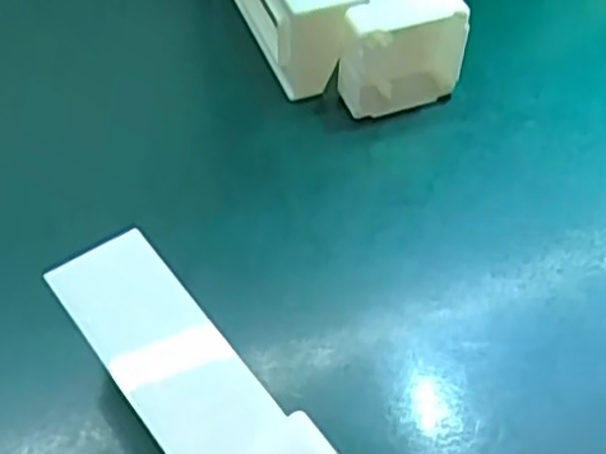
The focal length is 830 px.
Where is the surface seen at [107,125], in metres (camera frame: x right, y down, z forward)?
(-0.183, -0.095, 0.802)

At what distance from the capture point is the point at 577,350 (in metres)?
0.318

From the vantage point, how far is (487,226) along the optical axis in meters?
0.351

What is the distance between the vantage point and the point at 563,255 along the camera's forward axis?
1.124 ft

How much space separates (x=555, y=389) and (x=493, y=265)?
5.7 cm

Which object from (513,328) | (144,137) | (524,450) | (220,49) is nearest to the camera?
(524,450)

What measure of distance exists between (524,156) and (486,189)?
2.9cm

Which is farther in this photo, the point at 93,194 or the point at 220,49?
the point at 93,194

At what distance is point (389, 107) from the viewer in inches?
15.43

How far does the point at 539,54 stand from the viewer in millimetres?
423

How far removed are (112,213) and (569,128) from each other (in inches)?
22.76

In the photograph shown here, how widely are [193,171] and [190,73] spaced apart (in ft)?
0.425

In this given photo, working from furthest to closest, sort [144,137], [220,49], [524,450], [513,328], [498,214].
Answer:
[144,137], [220,49], [498,214], [513,328], [524,450]

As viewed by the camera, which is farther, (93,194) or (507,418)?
(93,194)

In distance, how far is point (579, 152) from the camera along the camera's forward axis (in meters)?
0.383

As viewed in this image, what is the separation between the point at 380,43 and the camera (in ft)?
1.197

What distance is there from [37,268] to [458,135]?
64.3cm

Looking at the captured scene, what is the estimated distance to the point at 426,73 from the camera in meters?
0.404

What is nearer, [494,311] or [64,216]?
[494,311]

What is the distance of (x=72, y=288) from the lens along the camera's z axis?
0.266m

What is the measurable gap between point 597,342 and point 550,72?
0.153 meters

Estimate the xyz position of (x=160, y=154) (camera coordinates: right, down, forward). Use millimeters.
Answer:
(-138, -69, 819)

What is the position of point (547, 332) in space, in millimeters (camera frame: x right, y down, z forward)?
(97, 42, 322)
